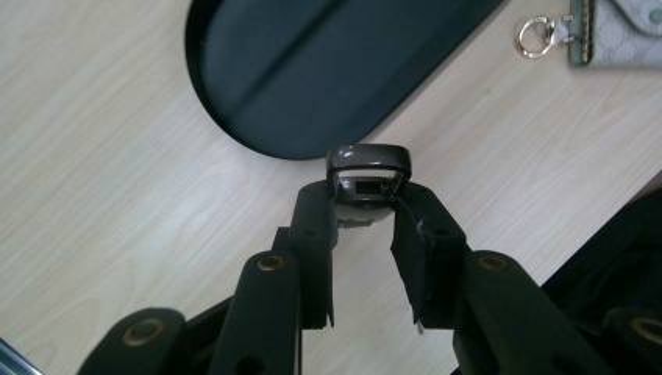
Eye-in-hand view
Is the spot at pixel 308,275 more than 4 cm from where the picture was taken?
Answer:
yes
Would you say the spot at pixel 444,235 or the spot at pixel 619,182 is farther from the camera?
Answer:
the spot at pixel 619,182
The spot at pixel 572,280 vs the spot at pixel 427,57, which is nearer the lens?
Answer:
the spot at pixel 427,57
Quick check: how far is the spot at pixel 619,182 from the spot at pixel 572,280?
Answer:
10.7 cm
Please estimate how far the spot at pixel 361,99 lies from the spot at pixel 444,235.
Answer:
20.1 cm
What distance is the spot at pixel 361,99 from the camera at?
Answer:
26.2 cm
